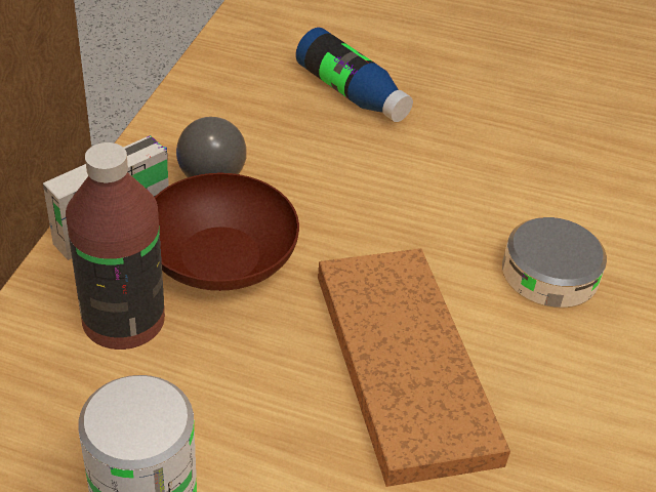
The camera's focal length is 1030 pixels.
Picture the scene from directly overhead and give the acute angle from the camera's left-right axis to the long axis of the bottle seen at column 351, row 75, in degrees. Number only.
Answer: 49
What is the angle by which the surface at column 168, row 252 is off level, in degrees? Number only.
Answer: 32
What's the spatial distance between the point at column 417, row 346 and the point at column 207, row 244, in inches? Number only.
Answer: 8.6
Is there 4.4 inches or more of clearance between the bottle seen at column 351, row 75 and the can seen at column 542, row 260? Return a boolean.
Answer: true
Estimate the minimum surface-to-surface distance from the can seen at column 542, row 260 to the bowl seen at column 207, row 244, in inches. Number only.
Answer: 7.2
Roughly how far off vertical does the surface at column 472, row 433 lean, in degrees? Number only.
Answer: 90
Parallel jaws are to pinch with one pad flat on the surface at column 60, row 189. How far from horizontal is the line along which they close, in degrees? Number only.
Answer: 90
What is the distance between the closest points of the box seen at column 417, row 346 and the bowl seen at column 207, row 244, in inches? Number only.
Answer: 1.0
